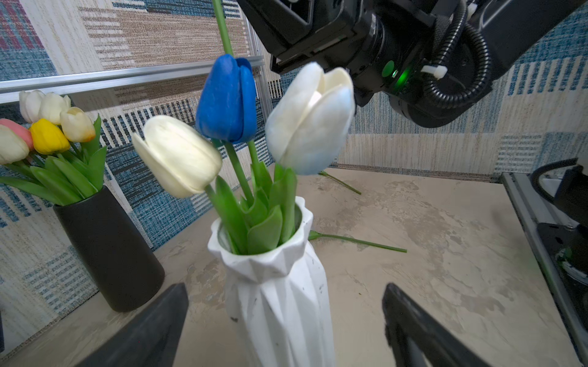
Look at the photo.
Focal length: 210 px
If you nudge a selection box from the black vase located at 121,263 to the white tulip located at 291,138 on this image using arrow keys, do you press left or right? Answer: right
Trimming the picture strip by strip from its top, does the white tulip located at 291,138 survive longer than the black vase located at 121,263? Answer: no
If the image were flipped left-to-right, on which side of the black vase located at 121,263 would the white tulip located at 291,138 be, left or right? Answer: left
